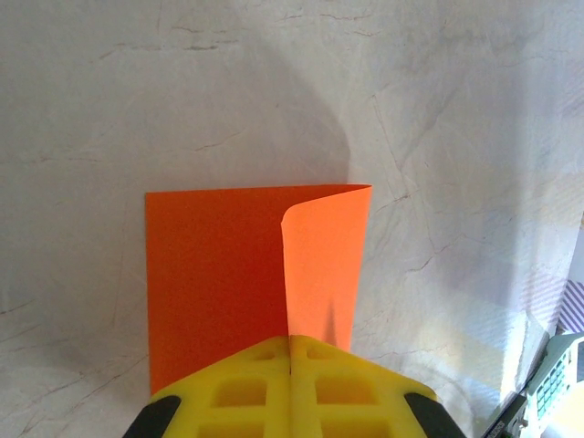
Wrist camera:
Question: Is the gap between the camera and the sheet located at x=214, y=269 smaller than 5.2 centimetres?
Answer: No

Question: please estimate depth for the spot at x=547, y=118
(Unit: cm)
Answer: 31.4 centimetres

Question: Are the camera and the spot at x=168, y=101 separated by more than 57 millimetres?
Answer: Yes

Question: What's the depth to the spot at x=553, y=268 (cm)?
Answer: 45.2 centimetres

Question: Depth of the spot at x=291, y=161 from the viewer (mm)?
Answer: 130 millimetres

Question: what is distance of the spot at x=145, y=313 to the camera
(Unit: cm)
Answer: 10.5 centimetres

